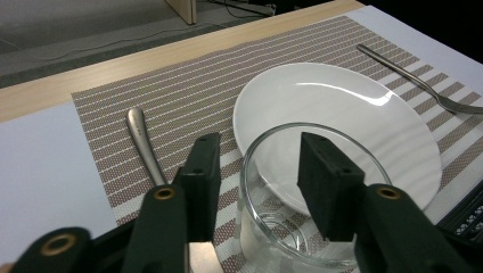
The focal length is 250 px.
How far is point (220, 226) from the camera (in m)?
0.193
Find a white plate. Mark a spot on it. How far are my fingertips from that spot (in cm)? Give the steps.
Where the fingertips would meet: at (261, 153), depth ≈ 11.4 cm
White plate: at (316, 93), depth ≈ 28.9 cm
Ahead = object depth - fingertip depth = 28.9 - 11.4 = 17.5 cm
Right of the fingertips ≈ 7.9 cm
Down from the fingertips ≈ -5.8 cm
Total distance = sqrt(ahead^2 + right^2 + down^2) = sqrt(17.5^2 + 7.9^2 + (-5.8)^2) = 20.1 cm
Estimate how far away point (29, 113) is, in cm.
25.5
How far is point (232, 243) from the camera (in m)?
0.185
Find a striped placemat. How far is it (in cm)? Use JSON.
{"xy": [185, 93], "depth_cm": 28.1}
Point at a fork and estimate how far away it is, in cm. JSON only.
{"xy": [455, 107], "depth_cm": 29.9}
